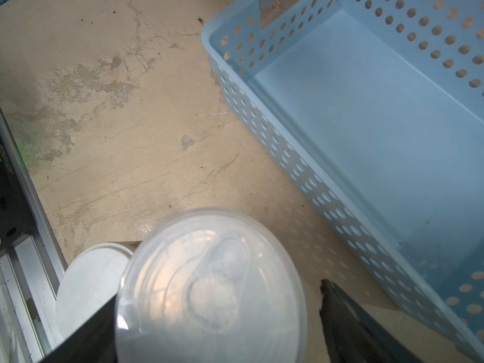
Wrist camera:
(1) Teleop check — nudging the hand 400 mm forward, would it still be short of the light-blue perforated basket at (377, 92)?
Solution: No
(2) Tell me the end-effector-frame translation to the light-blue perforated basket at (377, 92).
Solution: The TCP reaches the light-blue perforated basket at (377, 92) after a tool-frame translation of 16.6 cm right, 6.7 cm up and 19.1 cm forward.
